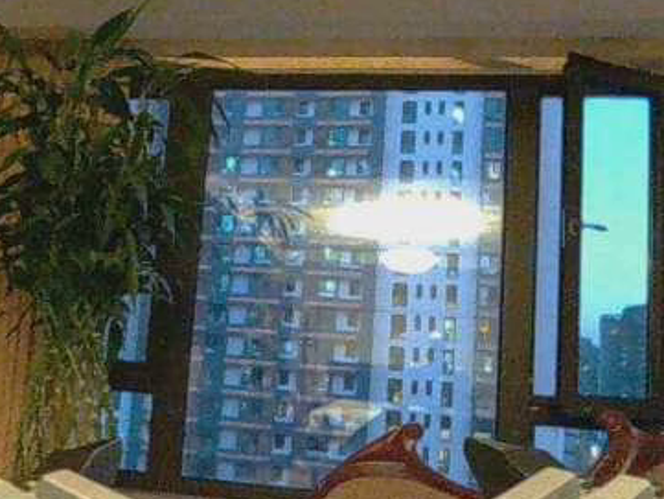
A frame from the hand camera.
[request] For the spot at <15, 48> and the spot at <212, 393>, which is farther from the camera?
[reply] The spot at <212, 393>.
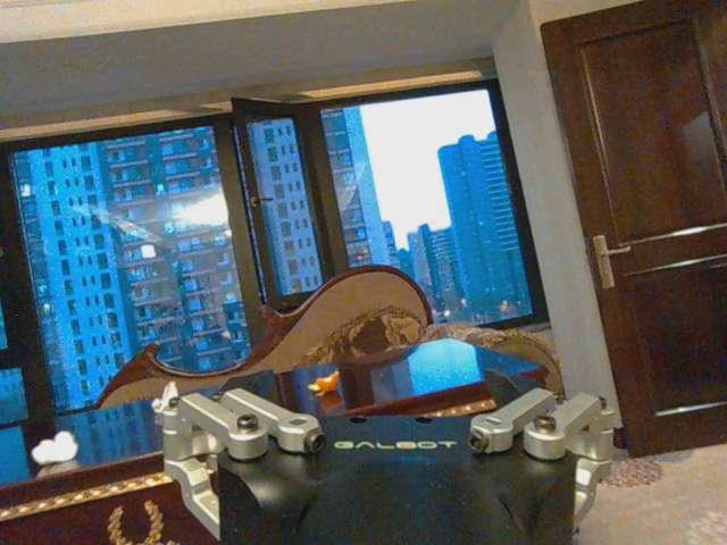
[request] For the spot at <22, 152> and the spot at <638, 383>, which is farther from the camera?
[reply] The spot at <22, 152>.
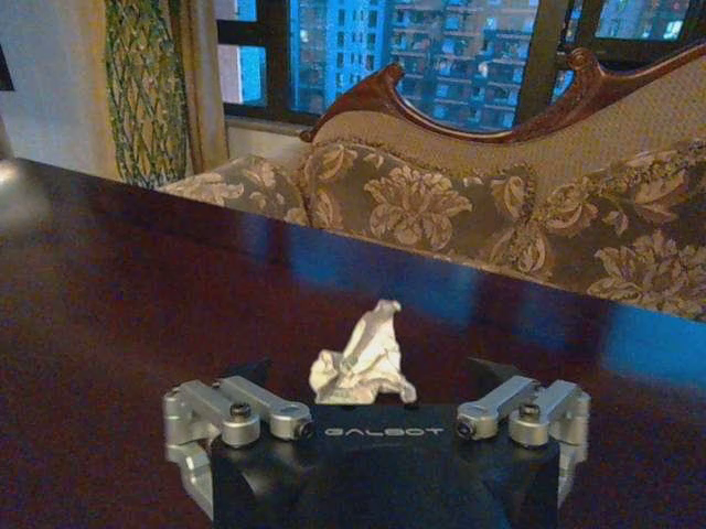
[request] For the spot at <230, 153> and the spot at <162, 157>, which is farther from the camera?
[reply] The spot at <230, 153>.
